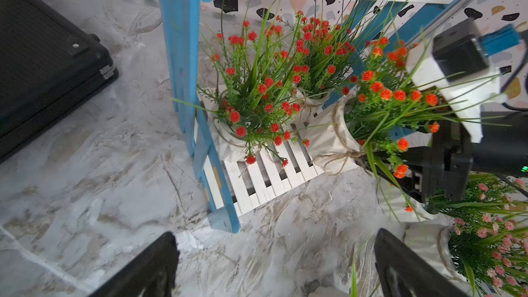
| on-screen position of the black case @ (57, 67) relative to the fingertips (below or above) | above |
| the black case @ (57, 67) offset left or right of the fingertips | left 26.2 centimeters |
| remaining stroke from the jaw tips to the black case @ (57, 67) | 17.8 centimeters |
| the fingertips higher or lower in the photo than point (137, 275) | higher |
